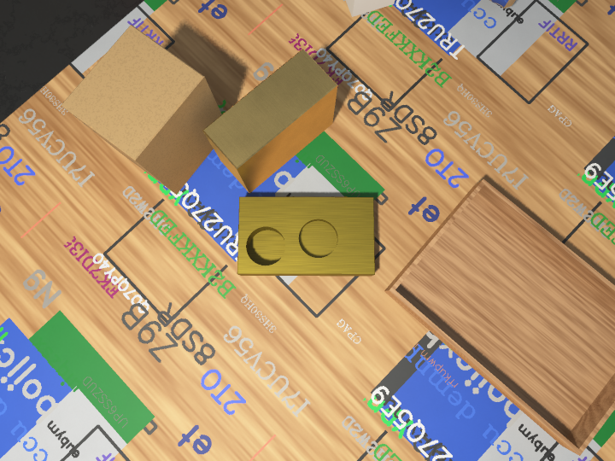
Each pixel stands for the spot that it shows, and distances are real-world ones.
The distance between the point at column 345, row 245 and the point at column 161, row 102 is 6.7 inches.
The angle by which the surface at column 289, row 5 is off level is 0 deg.
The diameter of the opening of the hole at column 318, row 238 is 1.2 inches.
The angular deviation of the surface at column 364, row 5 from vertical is 0 deg.
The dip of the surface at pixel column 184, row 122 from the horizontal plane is 90 deg.
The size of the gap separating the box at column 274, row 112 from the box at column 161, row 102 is 0.5 inches.
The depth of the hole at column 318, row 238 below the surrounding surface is 0.3 inches.
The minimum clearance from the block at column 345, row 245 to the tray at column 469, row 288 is 0.6 inches.
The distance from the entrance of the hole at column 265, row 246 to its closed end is 0.7 inches.
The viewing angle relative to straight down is 9 deg.
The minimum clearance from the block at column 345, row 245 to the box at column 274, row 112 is 0.3 inches.
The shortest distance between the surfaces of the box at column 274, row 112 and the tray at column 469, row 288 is 5.0 inches.
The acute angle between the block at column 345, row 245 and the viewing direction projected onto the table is 89 deg.
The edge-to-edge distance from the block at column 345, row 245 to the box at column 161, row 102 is 1.9 inches.
